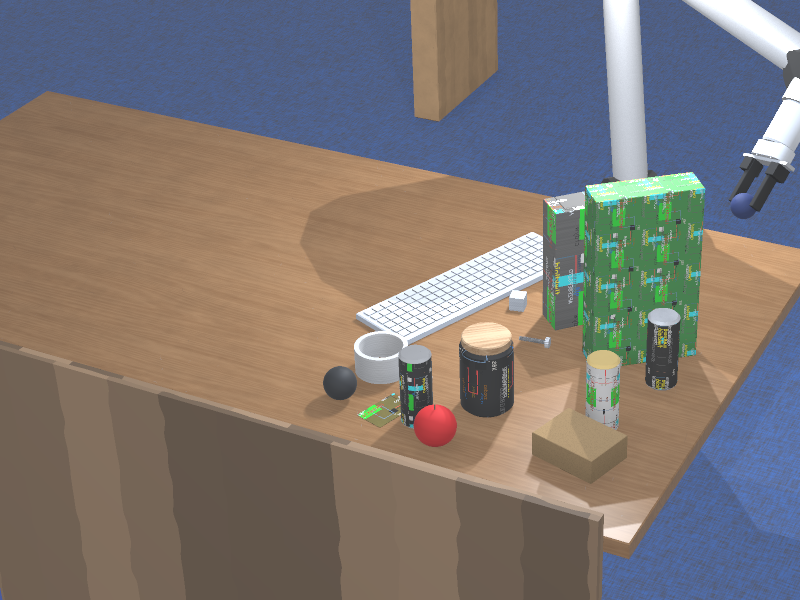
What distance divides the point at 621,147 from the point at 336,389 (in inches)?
29.50

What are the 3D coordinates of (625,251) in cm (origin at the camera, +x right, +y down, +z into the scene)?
(36.8, -7.9, 294.4)

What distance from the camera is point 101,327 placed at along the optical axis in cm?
323.0

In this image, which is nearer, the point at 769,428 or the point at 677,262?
the point at 677,262

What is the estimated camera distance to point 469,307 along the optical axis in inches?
126.57

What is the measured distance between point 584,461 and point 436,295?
0.587 m

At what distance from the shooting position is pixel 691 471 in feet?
12.985

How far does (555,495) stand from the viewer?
9.061 ft

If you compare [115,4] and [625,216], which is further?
[115,4]

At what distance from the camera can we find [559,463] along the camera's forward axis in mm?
2814

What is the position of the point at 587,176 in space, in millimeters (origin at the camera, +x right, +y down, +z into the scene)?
(538, -354, 5171)

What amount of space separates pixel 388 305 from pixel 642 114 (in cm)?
58.6

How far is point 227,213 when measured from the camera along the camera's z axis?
3.581 meters

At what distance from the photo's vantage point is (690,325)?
3.046 m

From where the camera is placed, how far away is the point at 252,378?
307.0cm

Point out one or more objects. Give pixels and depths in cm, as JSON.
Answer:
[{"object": "jar", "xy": [486, 369], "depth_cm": 289.0}, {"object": "ball", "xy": [742, 206], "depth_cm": 291.2}]

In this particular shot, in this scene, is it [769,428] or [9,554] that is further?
[769,428]

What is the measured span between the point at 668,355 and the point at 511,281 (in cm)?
42.3
